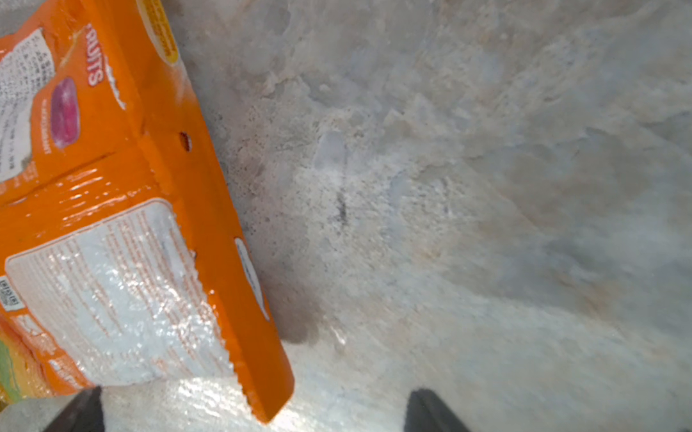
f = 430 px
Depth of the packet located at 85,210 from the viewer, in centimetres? 10.9 centimetres
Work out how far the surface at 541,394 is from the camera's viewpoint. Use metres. 0.128 metres
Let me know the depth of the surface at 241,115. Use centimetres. 12.6 centimetres
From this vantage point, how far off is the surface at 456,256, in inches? 4.9 inches
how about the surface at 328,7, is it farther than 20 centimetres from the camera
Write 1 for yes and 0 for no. 0
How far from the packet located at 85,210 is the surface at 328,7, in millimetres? 86 millimetres
